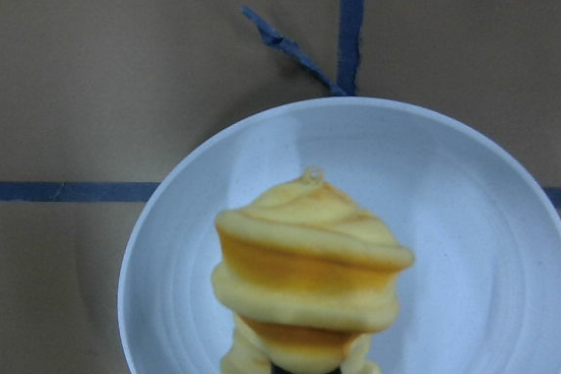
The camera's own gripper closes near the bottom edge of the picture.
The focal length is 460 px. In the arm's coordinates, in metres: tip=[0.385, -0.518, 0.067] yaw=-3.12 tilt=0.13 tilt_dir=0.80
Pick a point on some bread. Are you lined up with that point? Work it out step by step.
Bread: pixel (310, 273)
Going straight down, the gripper lands at: (304, 292)
Gap right in the picture ≈ 0.003 m
Gap up in the picture ≈ 0.046 m
Picture right, in the arm's axes = (cos(yaw), sin(yaw)) = (cos(-3.12), sin(-3.12)) = (-1.000, -0.022)
Picture up, in the arm's axes = (-sin(yaw), cos(yaw)) = (0.022, -1.000)
Move = gap right · picture right + gap up · picture up = 0.003 · (-1.000, -0.022) + 0.046 · (0.022, -1.000) = (-0.002, -0.046) m
Goal = tip + move = (0.385, -0.518) + (-0.002, -0.046) = (0.383, -0.564) m
Distance to move = √((-0.002)² + (-0.046)²) = 0.046 m
Lined up (within 0.02 m)? 0.046 ≥ 0.02, so no
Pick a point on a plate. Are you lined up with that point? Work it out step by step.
Plate: pixel (463, 263)
Going straight down, the gripper lands at: (304, 292)
Gap right in the picture ≈ 0.074 m
Gap up in the picture ≈ 0.015 m
Picture right, in the arm's axes = (cos(yaw), sin(yaw)) = (cos(-3.12), sin(-3.12)) = (-1.000, -0.022)
Picture up, in the arm's axes = (-sin(yaw), cos(yaw)) = (0.022, -1.000)
Move = gap right · picture right + gap up · picture up = 0.074 · (-1.000, -0.022) + 0.015 · (0.022, -1.000) = (-0.074, -0.017) m
Goal = tip + move = (0.385, -0.518) + (-0.074, -0.017) = (0.311, -0.535) m
Distance to move = √((-0.074)² + (-0.017)²) = 0.076 m
Lined up (within 0.02 m)? 0.076 ≥ 0.02, so no
